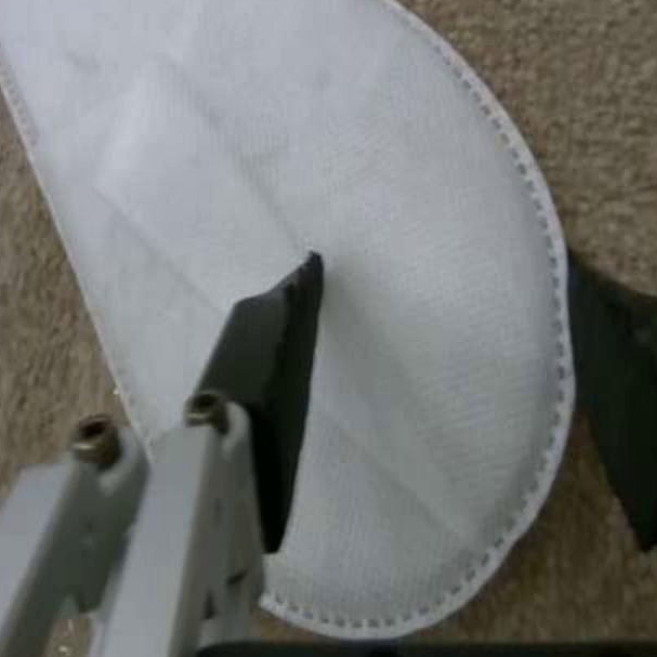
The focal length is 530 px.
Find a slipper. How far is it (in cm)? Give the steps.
Location: (305, 147)
Opposite edges: (89, 308), (518, 134)
Size in pixels = √((518 - 89)² + (308 - 134)²) = 463 px
Real size ≈ 12.2 cm
Distance = focal length · real size / size in pixels = 530 · 12.2 / 463 = 14.0 cm
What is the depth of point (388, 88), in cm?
13.8
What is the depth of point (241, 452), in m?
0.076
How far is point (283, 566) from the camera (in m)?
0.125
